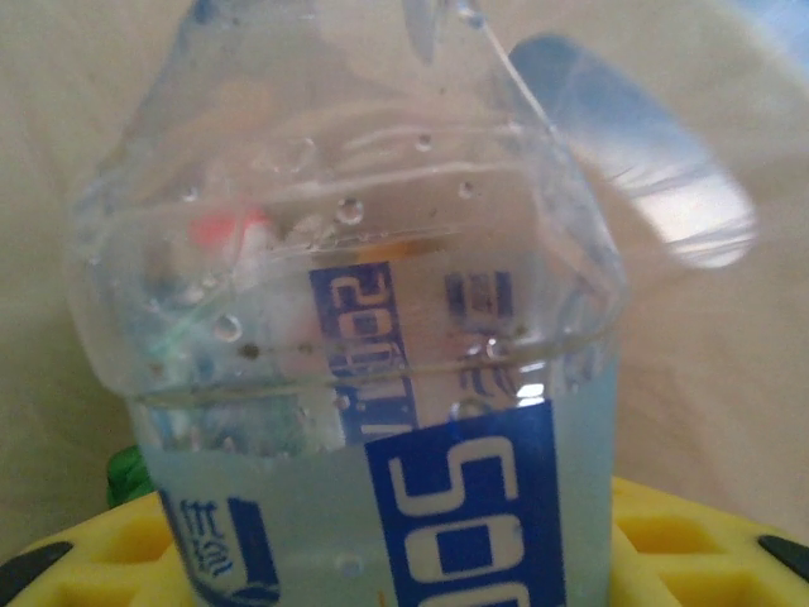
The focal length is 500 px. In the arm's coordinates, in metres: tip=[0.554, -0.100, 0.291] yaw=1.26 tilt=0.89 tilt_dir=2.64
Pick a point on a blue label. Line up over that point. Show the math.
Blue label: at (468, 492)
Going straight down, the gripper lands at: (413, 487)
Error right in the picture ≈ -0.005 m (measured in the arm's xy plane; from this camera angle, the point appears right of the landing spot)
Error up in the picture ≈ -0.003 m
Picture right, in the arm's axes = (cos(yaw), sin(yaw)) = (cos(1.26), sin(1.26)) = (0.306, 0.952)
Picture up, in the arm's axes = (-sin(yaw), cos(yaw)) = (-0.952, 0.306)
Move = error right * picture right + error up * picture up = -0.005 * (0.306, 0.952) + (-0.003) * (-0.952, 0.306) = (0.001, -0.006) m
Target = tip + move = (0.554, -0.100) + (0.001, -0.006) = (0.555, -0.106) m
Distance to move = sqrt(0.001^2 + (-0.006)^2) = 0.006 m
Lined up before moving (within 0.02 m)? 0.006 < 0.02, so yes
